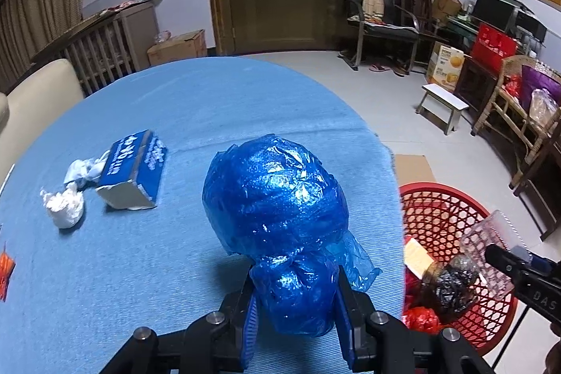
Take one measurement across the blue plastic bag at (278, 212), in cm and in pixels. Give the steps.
Actual size: about 8.0 cm
Edge pixels: (238, 145), (333, 302)
Size in the image = sqrt((333 - 238)^2 + (302 - 145)^2) = 184 px
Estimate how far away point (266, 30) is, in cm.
196.0
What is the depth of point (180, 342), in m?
0.066
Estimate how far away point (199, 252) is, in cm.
19.4
